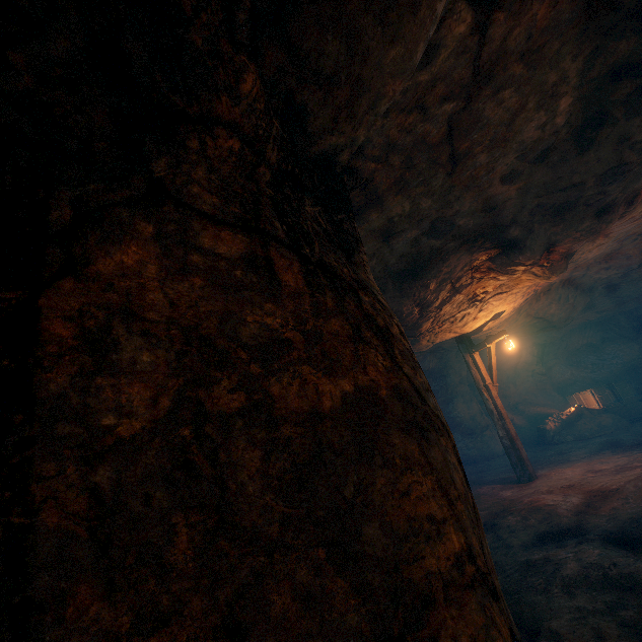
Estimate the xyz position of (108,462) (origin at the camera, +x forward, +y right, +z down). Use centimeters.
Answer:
(111, -73, 49)

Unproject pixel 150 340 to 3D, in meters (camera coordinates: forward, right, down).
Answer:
(1.34, -0.70, 0.08)

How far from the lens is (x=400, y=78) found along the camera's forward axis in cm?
248

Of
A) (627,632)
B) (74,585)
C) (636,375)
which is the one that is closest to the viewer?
(74,585)

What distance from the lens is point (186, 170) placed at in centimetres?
170

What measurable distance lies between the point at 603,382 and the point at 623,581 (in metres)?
19.3

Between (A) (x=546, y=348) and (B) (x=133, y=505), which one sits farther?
(A) (x=546, y=348)

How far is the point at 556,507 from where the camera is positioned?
6.27 m

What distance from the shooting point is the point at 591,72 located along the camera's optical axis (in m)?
3.79

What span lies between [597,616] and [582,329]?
775 inches

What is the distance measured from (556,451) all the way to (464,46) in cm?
1448

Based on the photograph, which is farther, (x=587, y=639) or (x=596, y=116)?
(x=596, y=116)

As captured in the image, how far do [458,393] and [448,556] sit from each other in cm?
1667

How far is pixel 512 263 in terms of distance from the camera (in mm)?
6760

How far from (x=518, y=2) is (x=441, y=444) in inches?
151

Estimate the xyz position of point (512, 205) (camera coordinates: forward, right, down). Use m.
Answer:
(5.68, 3.36, -2.03)

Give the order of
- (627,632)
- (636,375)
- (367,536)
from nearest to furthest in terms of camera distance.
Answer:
(367,536)
(627,632)
(636,375)

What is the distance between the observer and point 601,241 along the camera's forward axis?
841 centimetres

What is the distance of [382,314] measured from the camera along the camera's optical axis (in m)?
2.26

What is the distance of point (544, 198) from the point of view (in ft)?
18.3

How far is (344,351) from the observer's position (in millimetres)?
1802

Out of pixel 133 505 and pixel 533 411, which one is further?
pixel 533 411

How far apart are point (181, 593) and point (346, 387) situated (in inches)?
40.2
